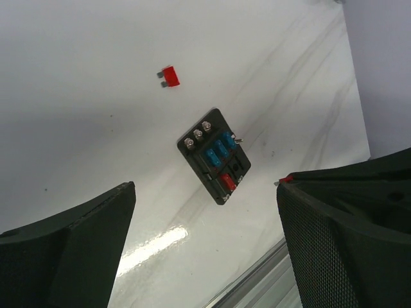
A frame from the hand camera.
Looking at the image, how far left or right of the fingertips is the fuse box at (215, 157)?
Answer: right: 16 mm
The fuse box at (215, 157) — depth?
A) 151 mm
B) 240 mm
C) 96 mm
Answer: B)
